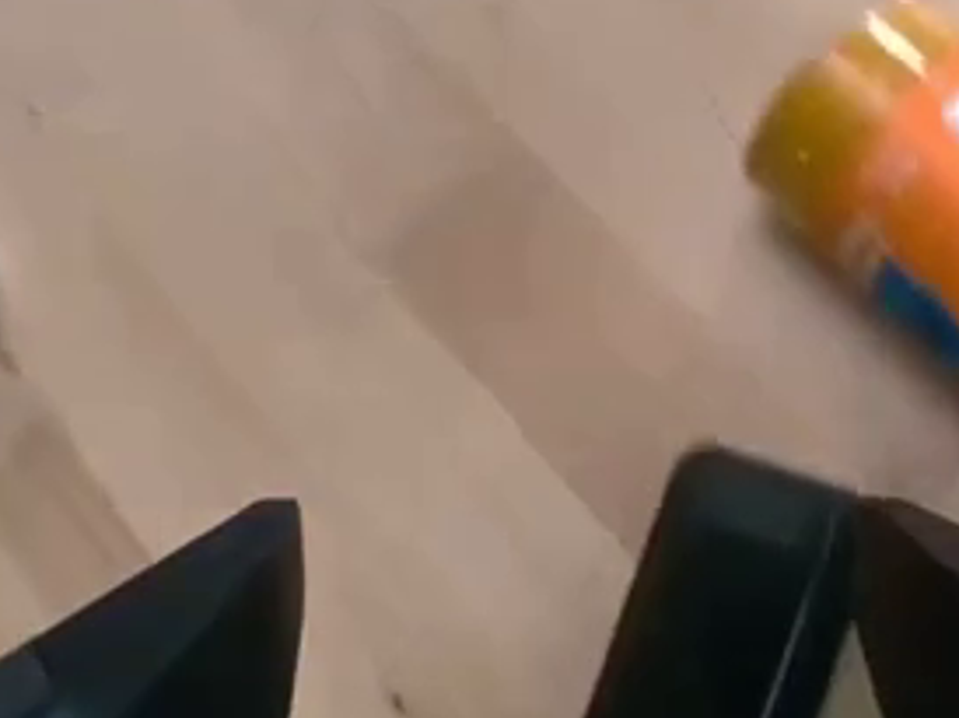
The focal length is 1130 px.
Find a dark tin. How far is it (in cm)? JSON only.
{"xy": [712, 649], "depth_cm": 17.0}
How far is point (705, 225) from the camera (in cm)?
26.0
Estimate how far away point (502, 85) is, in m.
0.281
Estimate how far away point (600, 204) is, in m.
0.269
